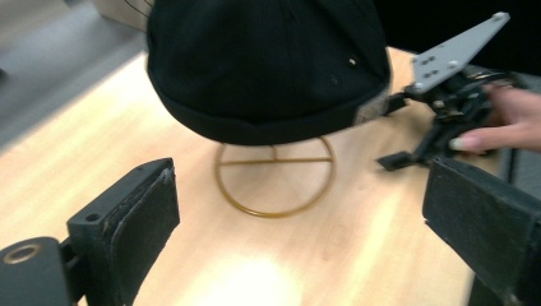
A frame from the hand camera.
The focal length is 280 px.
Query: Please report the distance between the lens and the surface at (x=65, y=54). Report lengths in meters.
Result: About 1.578 meters from the camera.
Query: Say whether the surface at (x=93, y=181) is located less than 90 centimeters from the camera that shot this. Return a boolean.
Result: true
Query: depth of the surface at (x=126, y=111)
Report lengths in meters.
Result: The surface at (x=126, y=111) sits about 0.443 meters away.
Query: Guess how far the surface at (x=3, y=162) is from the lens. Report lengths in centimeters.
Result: I'd say 39.9 centimeters.
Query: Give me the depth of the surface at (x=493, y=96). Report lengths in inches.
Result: Around 11.7 inches.
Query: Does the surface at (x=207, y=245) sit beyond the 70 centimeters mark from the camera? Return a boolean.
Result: false
